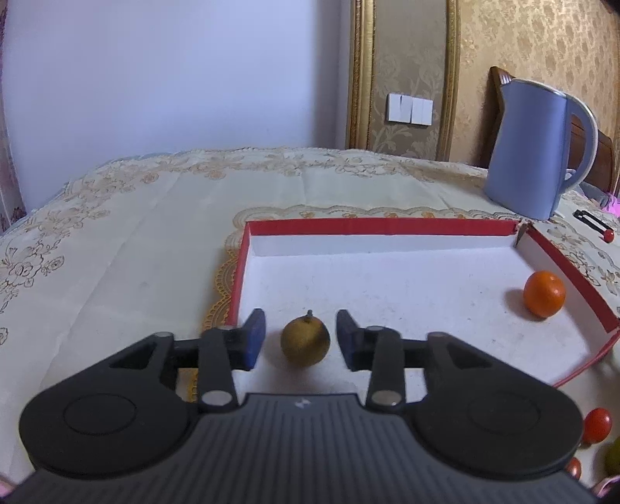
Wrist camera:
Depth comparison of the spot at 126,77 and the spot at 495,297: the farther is the spot at 126,77.
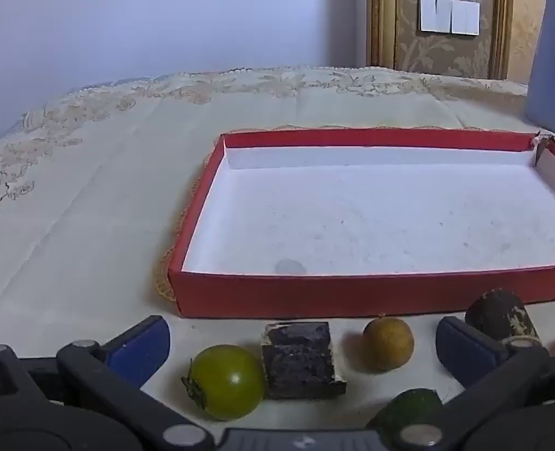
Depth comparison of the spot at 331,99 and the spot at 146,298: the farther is the spot at 331,99.
